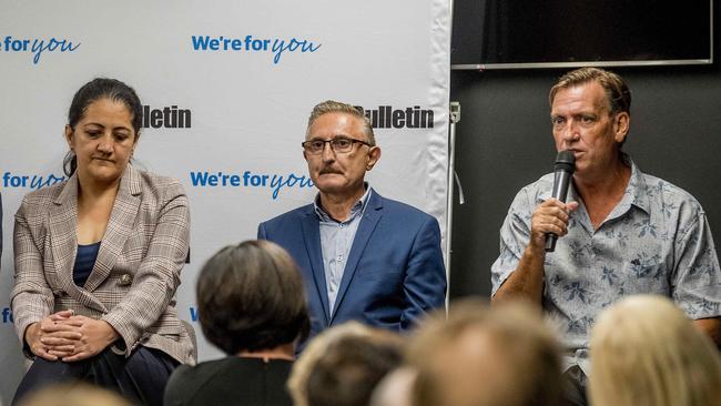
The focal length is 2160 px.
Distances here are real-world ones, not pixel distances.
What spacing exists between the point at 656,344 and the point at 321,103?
5355 mm

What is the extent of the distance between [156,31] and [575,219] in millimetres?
2377

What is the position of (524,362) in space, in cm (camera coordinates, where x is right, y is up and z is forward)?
(18, -17, 236)

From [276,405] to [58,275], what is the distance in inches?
128

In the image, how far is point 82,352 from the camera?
736cm

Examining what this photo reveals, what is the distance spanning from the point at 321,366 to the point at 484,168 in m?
6.03

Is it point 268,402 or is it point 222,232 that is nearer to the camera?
point 268,402

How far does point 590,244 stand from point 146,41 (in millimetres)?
2507

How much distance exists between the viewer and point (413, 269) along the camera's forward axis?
7.76 m

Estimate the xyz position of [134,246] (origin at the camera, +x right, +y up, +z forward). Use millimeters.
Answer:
(-830, -161, 7926)

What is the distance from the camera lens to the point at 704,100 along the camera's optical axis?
889 centimetres

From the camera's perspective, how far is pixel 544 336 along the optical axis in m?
2.42

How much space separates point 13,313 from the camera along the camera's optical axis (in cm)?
787

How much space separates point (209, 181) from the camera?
908 cm

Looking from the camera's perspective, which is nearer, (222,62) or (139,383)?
(139,383)

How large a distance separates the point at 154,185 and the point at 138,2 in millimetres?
1221

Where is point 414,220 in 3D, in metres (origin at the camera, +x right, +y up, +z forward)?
(0.20, -0.06, 7.96)

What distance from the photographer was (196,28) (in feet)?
30.0

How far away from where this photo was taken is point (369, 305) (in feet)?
25.2

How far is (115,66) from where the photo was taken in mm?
9141

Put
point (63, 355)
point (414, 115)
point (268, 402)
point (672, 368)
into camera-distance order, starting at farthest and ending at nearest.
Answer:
point (414, 115)
point (63, 355)
point (268, 402)
point (672, 368)

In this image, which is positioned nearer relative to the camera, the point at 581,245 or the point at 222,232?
the point at 581,245

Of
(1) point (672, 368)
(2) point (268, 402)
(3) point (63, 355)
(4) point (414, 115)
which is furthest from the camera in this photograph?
(4) point (414, 115)
